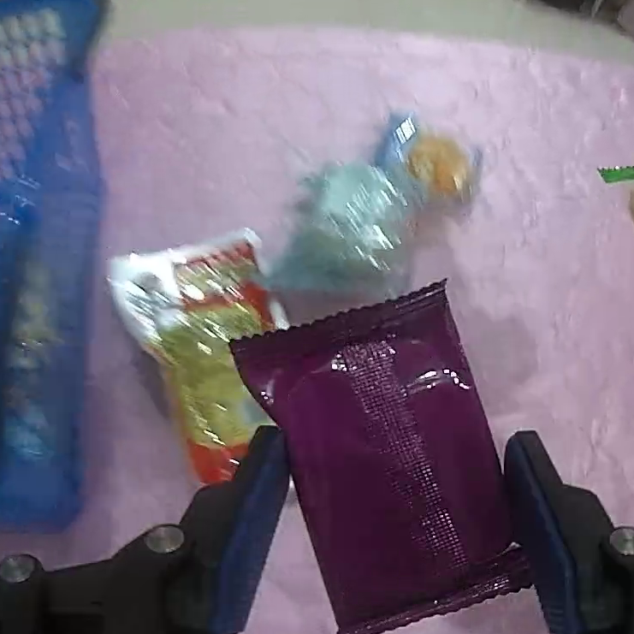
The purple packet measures 4.3 cm across.
